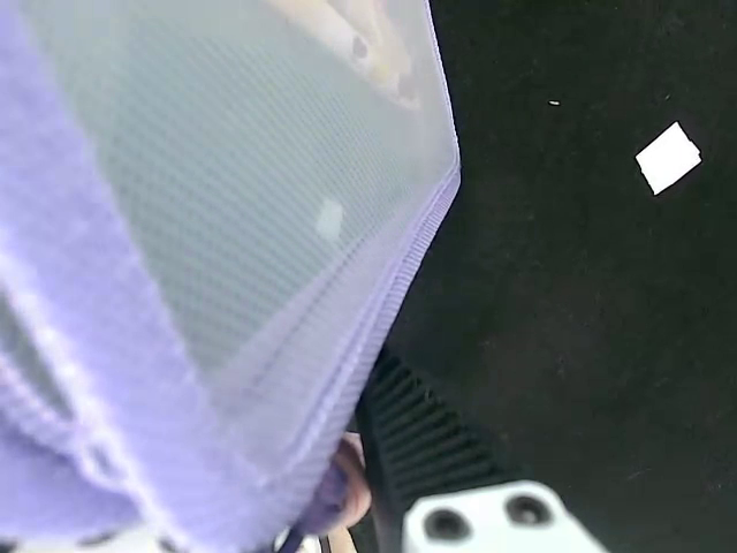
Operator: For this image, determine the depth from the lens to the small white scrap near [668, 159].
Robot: Around 23.7 centimeters.
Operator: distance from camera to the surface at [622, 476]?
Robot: Around 28.2 centimeters.
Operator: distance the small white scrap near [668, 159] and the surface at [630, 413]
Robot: Around 12.8 centimeters.
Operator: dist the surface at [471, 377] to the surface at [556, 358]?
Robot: Around 4.3 centimeters.
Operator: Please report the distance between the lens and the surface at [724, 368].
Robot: Around 26.4 centimeters.
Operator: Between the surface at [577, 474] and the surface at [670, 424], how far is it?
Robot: Around 5.4 centimeters.
